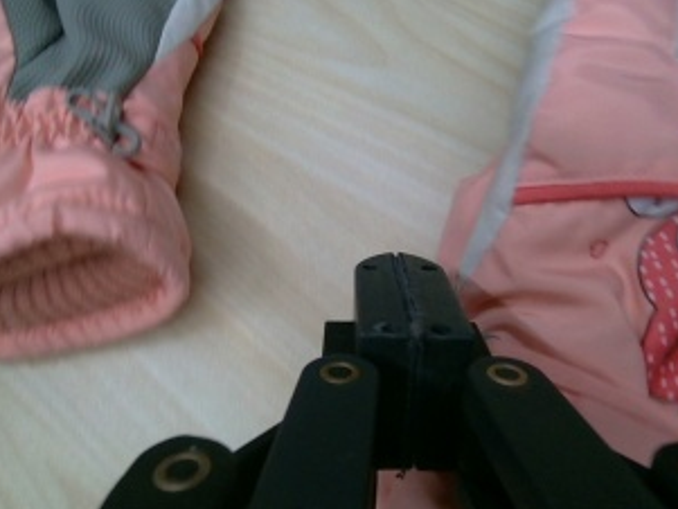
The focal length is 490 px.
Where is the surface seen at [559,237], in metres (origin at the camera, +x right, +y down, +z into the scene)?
(0.050, -0.004, 0.109)

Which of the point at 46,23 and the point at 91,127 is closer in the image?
the point at 91,127

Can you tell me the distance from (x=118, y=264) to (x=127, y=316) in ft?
0.07

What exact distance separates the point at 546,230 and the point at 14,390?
0.17 metres

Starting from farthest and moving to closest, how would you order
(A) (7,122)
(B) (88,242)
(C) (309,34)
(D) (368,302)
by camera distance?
1. (C) (309,34)
2. (A) (7,122)
3. (B) (88,242)
4. (D) (368,302)

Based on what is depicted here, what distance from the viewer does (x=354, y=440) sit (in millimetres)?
57

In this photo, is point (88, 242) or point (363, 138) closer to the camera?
point (88, 242)

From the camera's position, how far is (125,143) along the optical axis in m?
0.14

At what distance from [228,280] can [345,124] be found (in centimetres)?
6.6

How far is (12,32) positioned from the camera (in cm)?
16.2

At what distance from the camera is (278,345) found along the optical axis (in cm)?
14.7

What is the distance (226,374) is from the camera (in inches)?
5.80

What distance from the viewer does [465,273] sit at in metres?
0.12

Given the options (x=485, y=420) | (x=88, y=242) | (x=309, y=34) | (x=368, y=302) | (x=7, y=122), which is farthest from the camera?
(x=309, y=34)

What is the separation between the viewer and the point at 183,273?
0.453ft

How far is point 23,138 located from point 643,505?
0.16m

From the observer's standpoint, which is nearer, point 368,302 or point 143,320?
point 368,302

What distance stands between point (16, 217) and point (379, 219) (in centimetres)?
9.8

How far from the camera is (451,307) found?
83 mm

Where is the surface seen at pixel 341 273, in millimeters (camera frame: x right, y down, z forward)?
(1, 6, 152)

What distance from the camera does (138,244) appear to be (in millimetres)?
124

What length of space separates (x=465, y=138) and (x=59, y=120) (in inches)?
4.90

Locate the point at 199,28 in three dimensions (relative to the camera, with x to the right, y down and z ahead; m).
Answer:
(-0.050, -0.081, 0.176)
